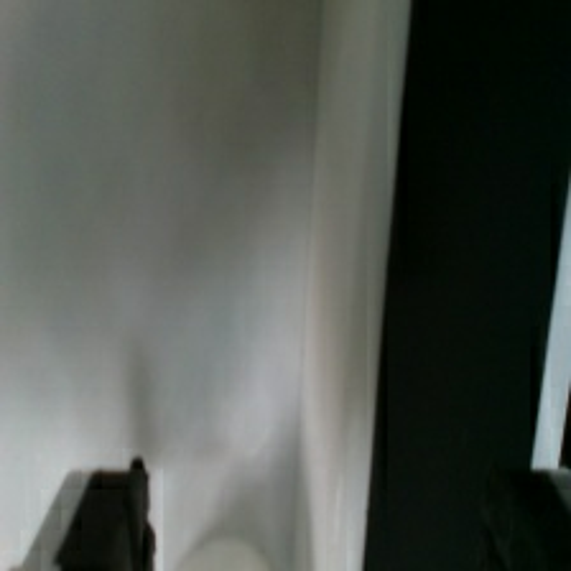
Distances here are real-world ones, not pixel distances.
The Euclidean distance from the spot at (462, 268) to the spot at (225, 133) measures 6.8 centimeters.
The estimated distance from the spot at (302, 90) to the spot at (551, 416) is 10.2 centimeters.
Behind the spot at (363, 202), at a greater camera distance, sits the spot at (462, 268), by 2.3 centimeters.
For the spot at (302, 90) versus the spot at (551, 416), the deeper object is the spot at (551, 416).
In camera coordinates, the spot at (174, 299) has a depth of 9.2 centimeters.
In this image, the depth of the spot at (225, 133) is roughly 8.9 centimeters.
